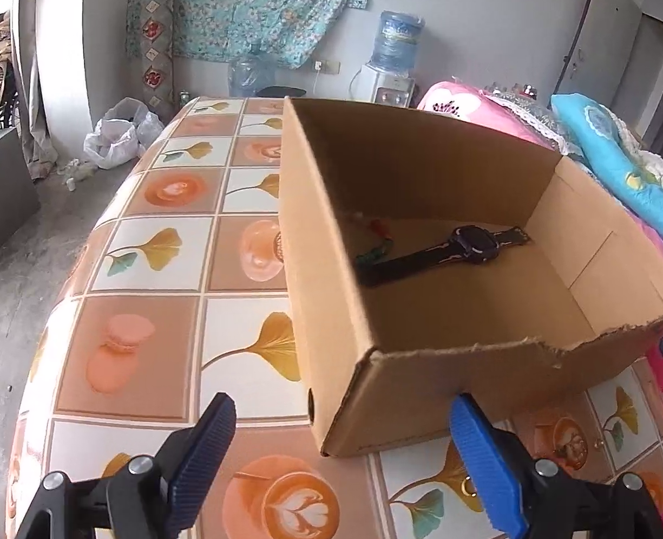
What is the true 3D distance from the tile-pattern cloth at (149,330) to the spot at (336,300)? It's about 0.159 meters.
